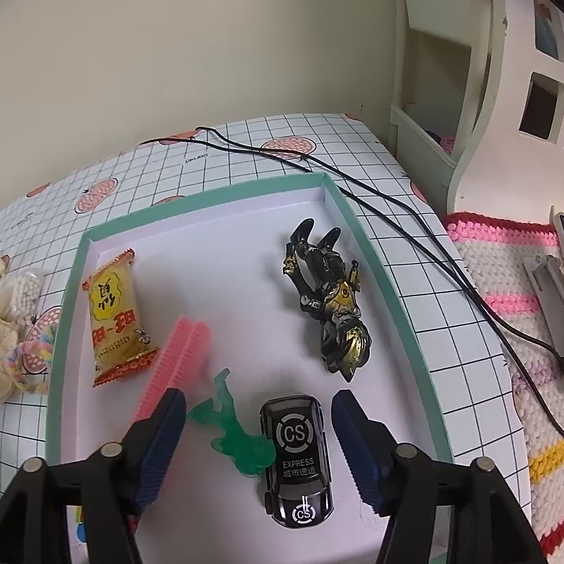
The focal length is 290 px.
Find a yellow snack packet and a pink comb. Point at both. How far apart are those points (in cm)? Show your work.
Yellow snack packet: at (124, 349), depth: about 17.1 cm
Pink comb: at (184, 355), depth: about 16.1 cm
Offset across the image: about 4.3 cm
Depth offset = 17.1 - 16.1 = 1.0 cm
Distance = sqrt(offset across the image^2 + depth offset^2) = sqrt(4.3^2 + 1.0^2) = 4.4 cm
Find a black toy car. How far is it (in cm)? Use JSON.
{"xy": [298, 480], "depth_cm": 11.8}
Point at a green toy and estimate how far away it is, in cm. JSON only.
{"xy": [251, 453], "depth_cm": 13.5}
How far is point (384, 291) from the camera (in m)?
0.170
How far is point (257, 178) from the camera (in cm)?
28.1
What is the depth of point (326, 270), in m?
0.170
